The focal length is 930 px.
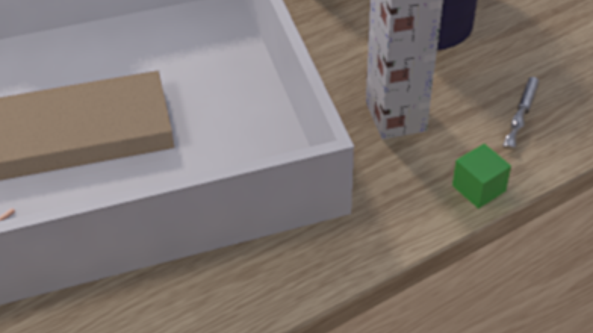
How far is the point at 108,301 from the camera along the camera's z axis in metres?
0.667

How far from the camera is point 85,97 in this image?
773 mm

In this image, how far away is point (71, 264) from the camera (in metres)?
0.659

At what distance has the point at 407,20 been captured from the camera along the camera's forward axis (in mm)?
678

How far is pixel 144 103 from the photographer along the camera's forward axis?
767 mm

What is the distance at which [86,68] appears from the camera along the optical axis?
82.8 cm

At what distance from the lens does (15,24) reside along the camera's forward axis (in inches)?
33.48

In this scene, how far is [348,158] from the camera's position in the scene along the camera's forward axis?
66.8cm
